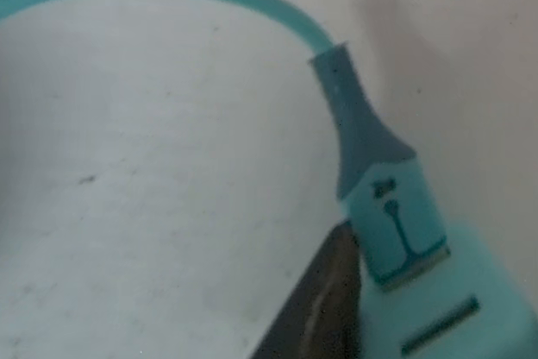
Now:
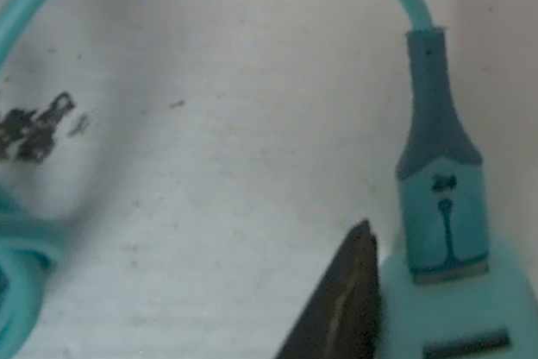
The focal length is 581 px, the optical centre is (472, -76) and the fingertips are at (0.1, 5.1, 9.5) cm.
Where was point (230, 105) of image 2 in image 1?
[144, 182]
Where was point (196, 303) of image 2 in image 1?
out of view
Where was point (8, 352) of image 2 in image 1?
out of view
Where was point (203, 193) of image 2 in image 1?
[103, 278]
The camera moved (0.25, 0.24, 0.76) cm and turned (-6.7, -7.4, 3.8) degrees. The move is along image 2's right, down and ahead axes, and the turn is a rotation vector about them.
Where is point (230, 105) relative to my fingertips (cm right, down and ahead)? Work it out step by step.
Match in image 1: (144, 182)
Lens distortion: small, but non-square pixels can throw off triangulation
Depth ≈ 10.4 cm
Right of the camera ≈ -4.3 cm
Down from the camera ≈ 3.0 cm
From the fingertips = (right, down, depth) - fingertips = (-4.3, 3.0, 10.4) - (0.1, 5.1, 9.5) = (-4.4, -2.1, 0.9) cm
Between the fingers? no
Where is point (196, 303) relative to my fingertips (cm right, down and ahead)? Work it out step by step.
Match in image 1: out of view, so can't triangulate
Depth ≈ 10.4 cm
Right of the camera ≈ -5.0 cm
Down from the camera ≈ 6.3 cm
From the fingertips = (right, down, depth) - fingertips = (-5.0, 6.3, 10.4) - (0.1, 5.1, 9.5) = (-5.1, 1.2, 0.9) cm
Between the fingers? no
